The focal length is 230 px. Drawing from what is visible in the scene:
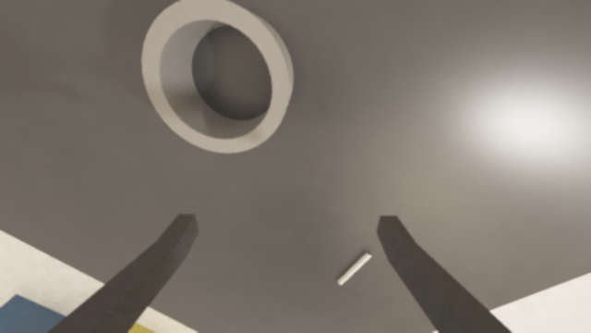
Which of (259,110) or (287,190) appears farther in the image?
(287,190)

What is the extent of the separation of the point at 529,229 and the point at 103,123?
461 mm

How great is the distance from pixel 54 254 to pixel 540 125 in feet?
1.909

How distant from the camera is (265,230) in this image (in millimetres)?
278

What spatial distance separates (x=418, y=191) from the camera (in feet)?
0.793

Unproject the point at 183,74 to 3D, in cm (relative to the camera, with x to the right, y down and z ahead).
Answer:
(-8.9, -7.3, 18.4)

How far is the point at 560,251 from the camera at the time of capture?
0.270 metres

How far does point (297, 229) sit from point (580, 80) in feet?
0.927

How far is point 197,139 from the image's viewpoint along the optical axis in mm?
174

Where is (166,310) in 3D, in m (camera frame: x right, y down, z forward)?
(-0.205, 0.228, 0.368)

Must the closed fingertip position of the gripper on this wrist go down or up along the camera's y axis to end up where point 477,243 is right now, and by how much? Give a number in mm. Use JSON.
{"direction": "down", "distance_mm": 62}

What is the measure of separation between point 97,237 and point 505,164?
18.61 inches

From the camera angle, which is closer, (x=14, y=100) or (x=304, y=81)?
(x=304, y=81)

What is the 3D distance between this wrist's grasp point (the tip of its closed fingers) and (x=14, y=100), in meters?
0.294

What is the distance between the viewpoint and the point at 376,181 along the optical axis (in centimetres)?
23.9

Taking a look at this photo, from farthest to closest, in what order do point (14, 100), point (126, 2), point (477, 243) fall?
1. point (477, 243)
2. point (14, 100)
3. point (126, 2)

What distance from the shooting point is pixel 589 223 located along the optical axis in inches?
9.85

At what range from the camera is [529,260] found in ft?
0.917

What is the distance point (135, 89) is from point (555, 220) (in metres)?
0.445

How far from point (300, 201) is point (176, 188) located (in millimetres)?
137

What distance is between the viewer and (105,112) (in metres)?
0.219

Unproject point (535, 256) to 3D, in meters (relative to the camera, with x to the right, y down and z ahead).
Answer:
(0.286, 0.107, 0.276)

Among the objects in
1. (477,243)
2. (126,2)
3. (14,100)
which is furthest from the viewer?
(477,243)

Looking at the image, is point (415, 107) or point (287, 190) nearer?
point (415, 107)

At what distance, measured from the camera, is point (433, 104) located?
201mm

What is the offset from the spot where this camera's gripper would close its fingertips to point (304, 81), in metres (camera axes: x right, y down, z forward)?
(0.011, -0.101, 0.081)

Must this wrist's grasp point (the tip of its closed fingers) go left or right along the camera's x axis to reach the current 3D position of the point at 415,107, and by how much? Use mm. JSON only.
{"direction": "right", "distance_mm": 108}
